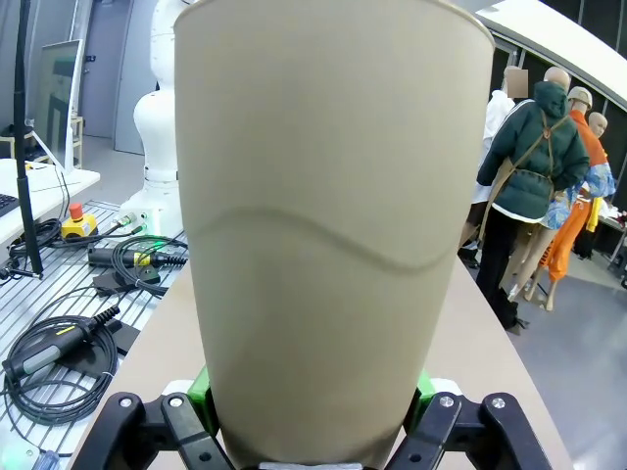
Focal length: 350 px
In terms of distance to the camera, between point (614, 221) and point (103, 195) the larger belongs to point (614, 221).
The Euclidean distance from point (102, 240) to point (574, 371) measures 2.67 m.
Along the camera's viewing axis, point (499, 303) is 2.16 m out.
